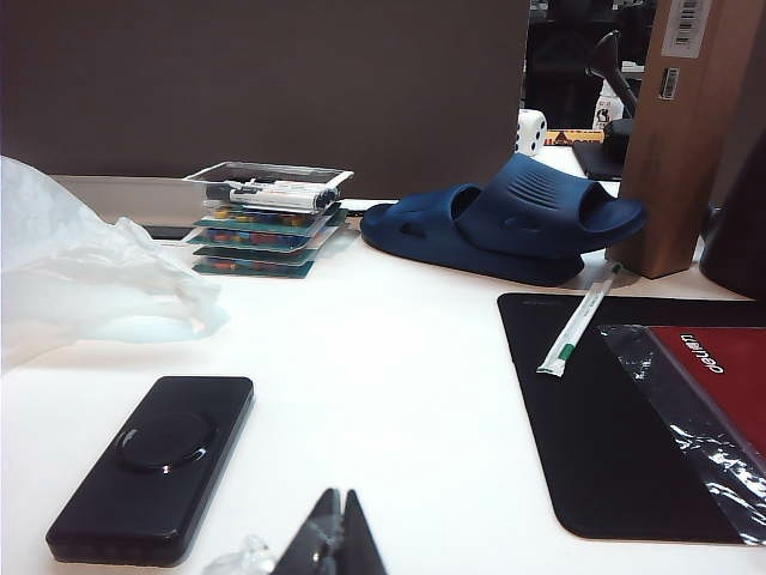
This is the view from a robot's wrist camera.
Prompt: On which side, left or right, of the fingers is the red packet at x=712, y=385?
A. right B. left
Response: A.

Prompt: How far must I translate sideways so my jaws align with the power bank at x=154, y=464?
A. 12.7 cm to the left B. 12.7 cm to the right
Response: A.

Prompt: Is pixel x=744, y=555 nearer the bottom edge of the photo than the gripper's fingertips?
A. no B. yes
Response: B.

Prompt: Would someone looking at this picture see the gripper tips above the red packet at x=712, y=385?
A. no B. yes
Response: A.

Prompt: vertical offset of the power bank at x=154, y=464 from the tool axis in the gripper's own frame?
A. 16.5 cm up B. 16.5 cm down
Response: B.

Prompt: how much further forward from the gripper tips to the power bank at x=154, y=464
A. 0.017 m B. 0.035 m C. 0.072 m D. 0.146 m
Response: D.

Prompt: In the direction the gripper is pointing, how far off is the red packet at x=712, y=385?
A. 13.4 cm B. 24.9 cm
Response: B.

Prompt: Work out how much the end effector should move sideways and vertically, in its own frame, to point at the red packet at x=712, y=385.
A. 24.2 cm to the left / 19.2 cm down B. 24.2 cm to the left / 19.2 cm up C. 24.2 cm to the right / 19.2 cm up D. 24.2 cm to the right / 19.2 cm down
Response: D.

